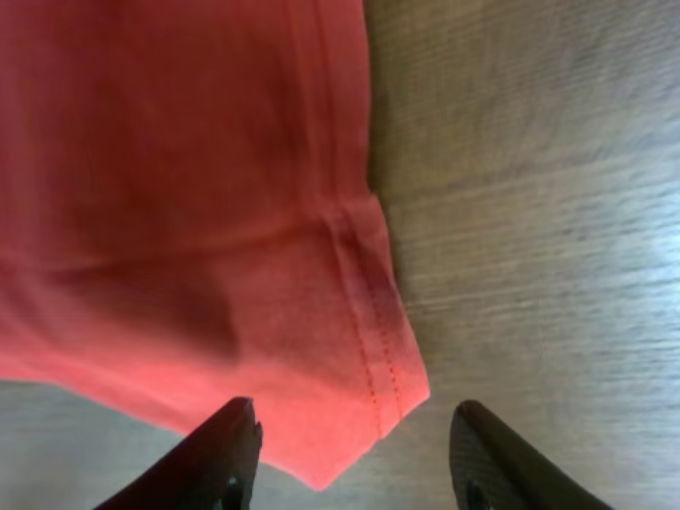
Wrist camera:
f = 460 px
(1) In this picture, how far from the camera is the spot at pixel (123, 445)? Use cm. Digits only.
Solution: 19.8
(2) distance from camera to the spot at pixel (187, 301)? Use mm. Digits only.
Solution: 130
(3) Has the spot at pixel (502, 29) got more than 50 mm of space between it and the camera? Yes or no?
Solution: Yes.
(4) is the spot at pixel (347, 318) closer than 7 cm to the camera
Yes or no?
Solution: No.
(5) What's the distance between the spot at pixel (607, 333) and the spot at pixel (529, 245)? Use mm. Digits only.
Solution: 32
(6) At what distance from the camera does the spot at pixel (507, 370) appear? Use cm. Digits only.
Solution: 12.4
